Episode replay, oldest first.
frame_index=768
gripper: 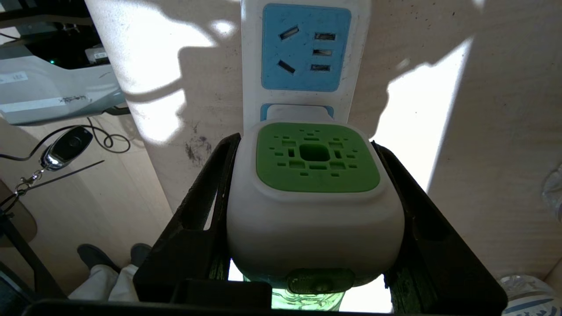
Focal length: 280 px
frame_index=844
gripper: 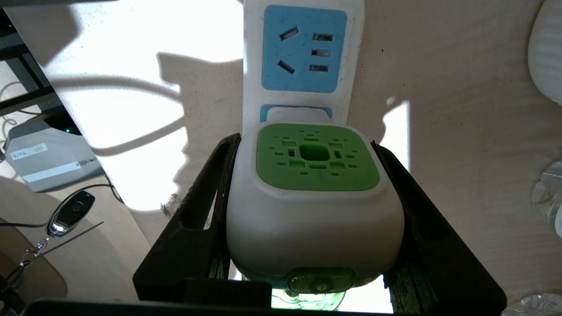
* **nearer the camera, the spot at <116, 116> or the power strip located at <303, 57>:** power strip located at <303, 57>
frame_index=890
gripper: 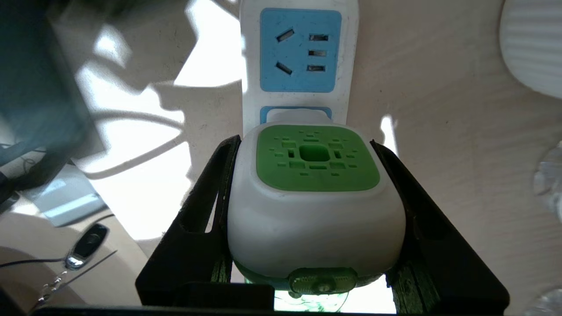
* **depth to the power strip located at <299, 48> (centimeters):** 14.0
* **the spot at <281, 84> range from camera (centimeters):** 14.7
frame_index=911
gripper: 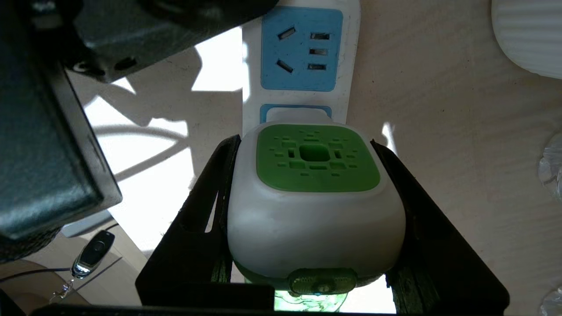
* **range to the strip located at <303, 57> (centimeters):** 15.3
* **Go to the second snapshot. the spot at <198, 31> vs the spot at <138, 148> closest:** spot at <198, 31>
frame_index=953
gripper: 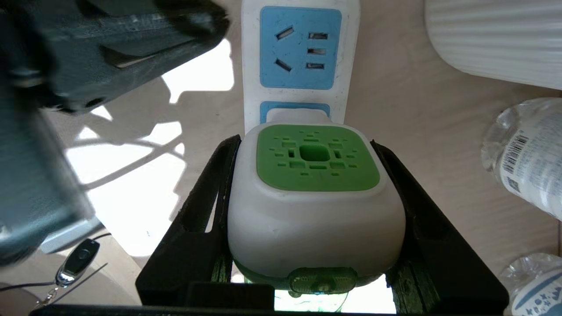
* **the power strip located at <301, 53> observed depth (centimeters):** 13.1
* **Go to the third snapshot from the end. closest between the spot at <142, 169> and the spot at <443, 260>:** spot at <443, 260>
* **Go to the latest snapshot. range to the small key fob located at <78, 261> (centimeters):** 38.9
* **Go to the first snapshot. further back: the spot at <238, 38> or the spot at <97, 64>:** spot at <97, 64>
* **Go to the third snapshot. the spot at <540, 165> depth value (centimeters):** 19.8
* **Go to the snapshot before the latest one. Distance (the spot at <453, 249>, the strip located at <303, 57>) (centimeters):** 11.7
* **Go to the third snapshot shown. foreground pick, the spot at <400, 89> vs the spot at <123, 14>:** spot at <123, 14>
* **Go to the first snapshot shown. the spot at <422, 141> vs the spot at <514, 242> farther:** spot at <514, 242>
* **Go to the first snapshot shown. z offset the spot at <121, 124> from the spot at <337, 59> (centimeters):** 88.3
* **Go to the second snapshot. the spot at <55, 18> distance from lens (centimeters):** 14.1
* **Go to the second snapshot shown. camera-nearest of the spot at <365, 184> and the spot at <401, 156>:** spot at <365, 184>
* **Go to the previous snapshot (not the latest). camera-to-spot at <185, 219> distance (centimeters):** 7.9
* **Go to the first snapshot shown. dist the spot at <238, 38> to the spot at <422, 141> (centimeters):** 13.9
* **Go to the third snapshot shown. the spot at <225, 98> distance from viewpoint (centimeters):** 16.5
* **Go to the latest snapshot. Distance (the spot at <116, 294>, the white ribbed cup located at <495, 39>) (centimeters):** 152.7
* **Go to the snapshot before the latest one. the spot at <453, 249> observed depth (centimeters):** 7.2
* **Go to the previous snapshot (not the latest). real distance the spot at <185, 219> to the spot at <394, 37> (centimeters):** 14.2
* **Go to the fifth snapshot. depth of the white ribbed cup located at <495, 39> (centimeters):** 12.8
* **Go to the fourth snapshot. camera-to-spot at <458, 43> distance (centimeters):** 15.7
